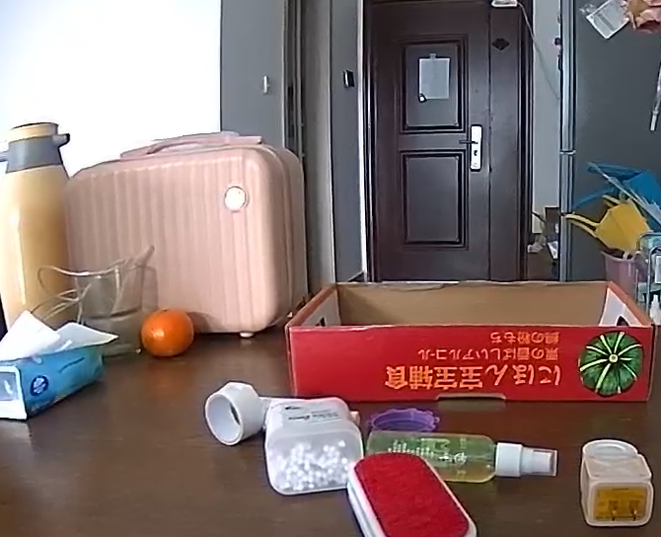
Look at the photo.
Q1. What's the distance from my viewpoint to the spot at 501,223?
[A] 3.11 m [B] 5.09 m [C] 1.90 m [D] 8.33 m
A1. B

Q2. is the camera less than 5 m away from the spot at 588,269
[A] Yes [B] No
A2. A

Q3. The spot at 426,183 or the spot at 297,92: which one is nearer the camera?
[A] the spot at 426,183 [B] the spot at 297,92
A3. B

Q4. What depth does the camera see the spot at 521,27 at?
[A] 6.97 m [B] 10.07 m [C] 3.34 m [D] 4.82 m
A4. D

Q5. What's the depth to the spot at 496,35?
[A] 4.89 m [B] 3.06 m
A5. A

